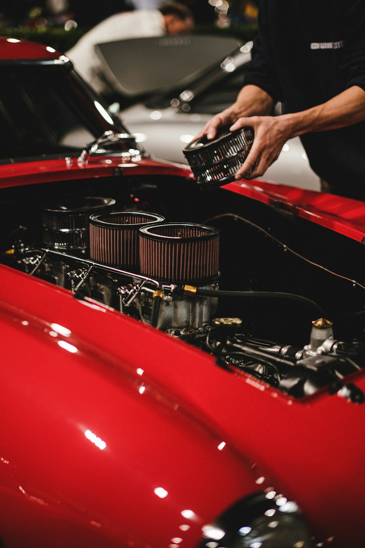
<question>Quick one: depth of the red pleated air filter element at pixel (179,252)? No need to be exact.</question>
<answer>1.5 m</answer>
<question>is the black rubber hose at pixel (260,295) thinner than 0.02 m across</question>
<answer>yes</answer>
<question>Is the width of the red pleated air filter element at pixel (179,252) above 0.09 m?</question>
<answer>yes</answer>
<question>Work out how far the black rubber hose at pixel (260,295) is from the camera's viewpoint. No need to be exact.</question>
<answer>1.5 m</answer>
